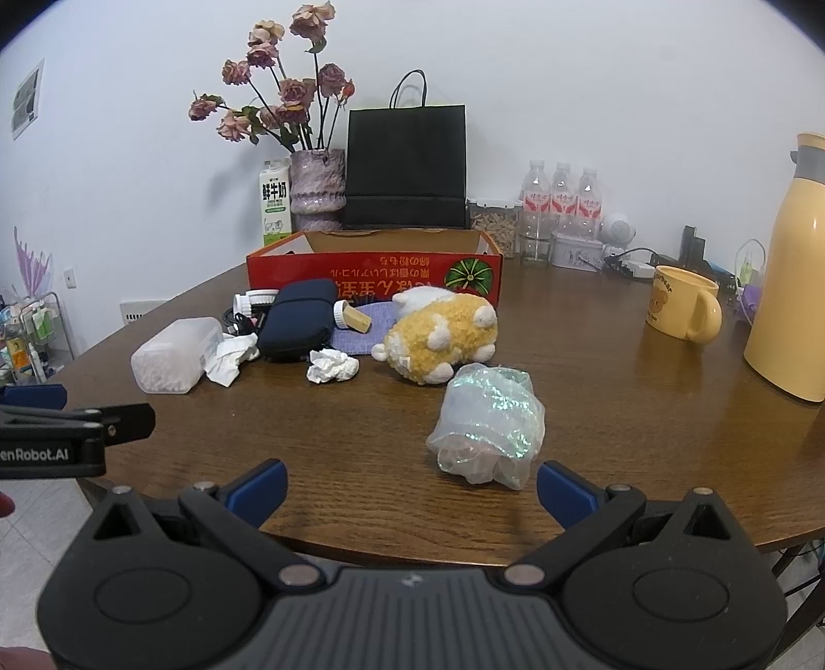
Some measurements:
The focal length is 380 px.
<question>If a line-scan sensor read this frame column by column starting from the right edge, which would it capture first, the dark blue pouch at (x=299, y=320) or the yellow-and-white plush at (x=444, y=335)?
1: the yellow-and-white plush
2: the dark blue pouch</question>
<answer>1</answer>
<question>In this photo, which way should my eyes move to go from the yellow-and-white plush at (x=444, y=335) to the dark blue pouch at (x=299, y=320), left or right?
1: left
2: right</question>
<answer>1</answer>
